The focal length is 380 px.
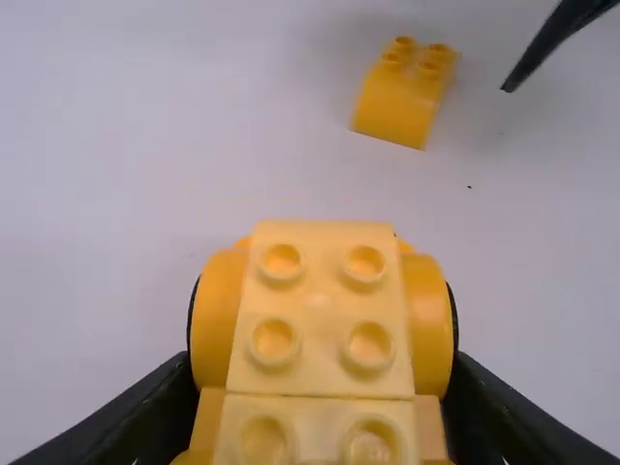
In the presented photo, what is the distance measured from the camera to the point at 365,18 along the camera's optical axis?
0.764 feet

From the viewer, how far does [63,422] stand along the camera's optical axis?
95 millimetres

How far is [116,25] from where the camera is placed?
8.77 inches

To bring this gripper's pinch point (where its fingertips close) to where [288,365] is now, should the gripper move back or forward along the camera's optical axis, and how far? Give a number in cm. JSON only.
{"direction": "back", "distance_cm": 3.0}

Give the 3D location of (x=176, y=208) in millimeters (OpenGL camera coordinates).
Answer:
(-52, 10, -138)

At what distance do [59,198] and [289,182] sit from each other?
0.086 metres

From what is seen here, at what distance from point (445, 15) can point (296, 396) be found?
25.4 centimetres

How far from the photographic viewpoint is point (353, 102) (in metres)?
0.180

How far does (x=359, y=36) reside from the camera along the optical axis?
219 mm

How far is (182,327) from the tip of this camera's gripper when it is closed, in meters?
0.044

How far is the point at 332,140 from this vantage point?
162 millimetres

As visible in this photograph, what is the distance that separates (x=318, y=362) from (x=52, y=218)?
0.120 m

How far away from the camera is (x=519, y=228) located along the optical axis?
135 millimetres

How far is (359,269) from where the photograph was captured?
0.257 ft

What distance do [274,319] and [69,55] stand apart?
0.704ft

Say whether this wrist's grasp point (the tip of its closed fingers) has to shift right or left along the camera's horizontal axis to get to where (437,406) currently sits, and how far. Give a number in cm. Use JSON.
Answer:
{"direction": "right", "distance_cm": 2.3}

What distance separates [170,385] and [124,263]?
2.40 inches

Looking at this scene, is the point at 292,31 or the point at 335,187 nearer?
the point at 335,187

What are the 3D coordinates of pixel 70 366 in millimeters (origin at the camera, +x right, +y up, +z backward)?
(-68, -36, -103)

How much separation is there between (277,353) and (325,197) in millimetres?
84

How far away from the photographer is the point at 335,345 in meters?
0.067

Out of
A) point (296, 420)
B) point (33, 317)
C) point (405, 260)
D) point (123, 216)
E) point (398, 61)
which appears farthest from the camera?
point (398, 61)

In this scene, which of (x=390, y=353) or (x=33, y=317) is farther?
(x=33, y=317)

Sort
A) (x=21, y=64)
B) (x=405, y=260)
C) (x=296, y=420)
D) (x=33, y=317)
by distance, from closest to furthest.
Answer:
1. (x=296, y=420)
2. (x=405, y=260)
3. (x=33, y=317)
4. (x=21, y=64)

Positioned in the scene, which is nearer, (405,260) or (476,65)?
(405,260)

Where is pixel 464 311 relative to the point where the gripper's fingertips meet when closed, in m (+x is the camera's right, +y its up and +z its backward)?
(0.044, 0.011, -0.020)

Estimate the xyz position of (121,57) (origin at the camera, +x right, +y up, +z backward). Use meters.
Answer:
(-0.106, 0.096, -0.201)
